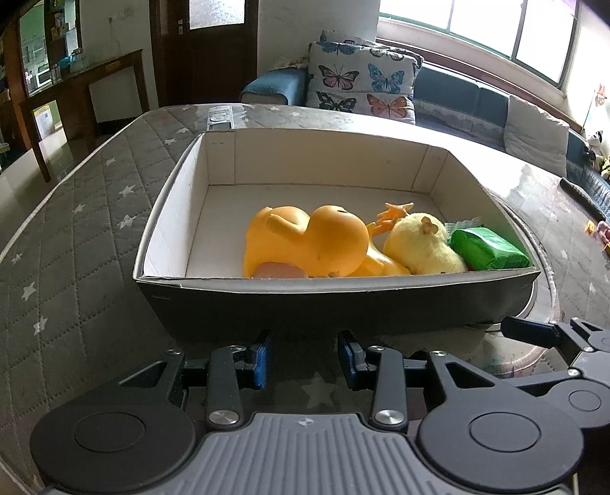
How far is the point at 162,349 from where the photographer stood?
183 millimetres

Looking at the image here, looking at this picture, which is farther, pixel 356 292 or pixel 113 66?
pixel 113 66

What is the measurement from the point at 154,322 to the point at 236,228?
115 millimetres

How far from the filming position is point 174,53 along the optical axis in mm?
1622

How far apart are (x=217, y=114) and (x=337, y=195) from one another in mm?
305

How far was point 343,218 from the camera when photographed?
176mm

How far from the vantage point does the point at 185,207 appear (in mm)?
215

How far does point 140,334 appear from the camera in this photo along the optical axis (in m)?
0.19

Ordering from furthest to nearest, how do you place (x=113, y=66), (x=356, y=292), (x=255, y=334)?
(x=113, y=66) → (x=255, y=334) → (x=356, y=292)

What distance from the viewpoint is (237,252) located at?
9.43 inches

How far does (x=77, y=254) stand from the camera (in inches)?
9.17

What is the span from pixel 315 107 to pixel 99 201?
4.483 feet

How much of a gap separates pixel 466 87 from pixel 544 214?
1.59m

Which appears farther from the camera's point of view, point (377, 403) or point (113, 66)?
point (113, 66)

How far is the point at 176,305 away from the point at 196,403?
0.215 feet

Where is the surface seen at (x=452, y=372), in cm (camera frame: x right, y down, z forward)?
(5.0, 3.6, 8.4)

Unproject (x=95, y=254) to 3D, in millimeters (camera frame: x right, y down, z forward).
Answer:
(-221, -14, 235)

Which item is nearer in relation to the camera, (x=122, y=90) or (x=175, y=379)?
(x=175, y=379)

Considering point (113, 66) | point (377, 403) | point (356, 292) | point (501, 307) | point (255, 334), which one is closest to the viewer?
point (377, 403)

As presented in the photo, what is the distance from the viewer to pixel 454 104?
1439 millimetres

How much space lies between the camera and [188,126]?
0.44 meters

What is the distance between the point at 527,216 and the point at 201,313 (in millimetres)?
458

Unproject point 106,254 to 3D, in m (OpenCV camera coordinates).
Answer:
(-0.205, -0.014, 0.236)
